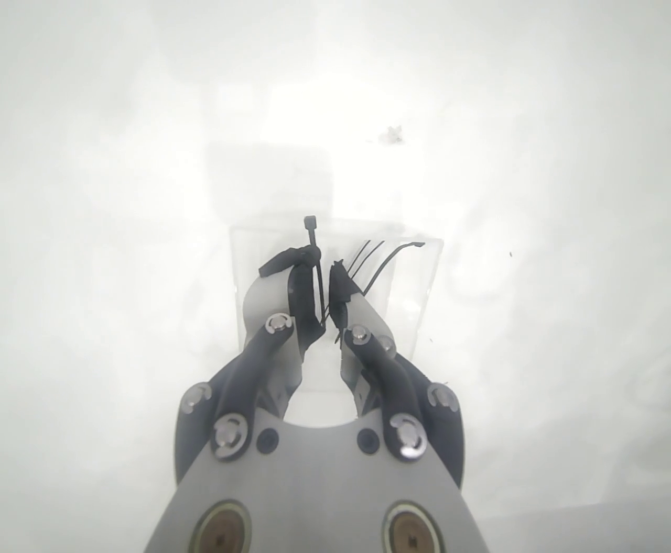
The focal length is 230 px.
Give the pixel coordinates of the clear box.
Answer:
(419,298)

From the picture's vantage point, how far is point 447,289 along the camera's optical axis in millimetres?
160

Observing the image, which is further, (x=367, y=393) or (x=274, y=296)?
(x=274, y=296)

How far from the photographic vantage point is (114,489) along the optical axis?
0.228 m

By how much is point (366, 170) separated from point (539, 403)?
0.817 feet

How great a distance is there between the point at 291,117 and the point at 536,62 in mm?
123

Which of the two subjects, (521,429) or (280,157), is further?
(521,429)

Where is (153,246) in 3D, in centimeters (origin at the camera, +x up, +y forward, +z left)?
(1.7, 14.3, 10.4)

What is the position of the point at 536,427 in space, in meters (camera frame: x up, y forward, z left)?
(-0.142, 0.216, -0.197)

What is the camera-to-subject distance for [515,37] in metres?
0.111

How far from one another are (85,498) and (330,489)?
0.346 metres

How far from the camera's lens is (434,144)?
0.127m

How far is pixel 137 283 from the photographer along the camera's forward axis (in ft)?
0.496

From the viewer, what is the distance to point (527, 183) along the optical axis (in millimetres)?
136

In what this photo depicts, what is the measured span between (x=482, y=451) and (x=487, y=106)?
0.287 m

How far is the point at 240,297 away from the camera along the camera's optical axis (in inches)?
6.19

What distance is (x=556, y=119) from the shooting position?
124 mm
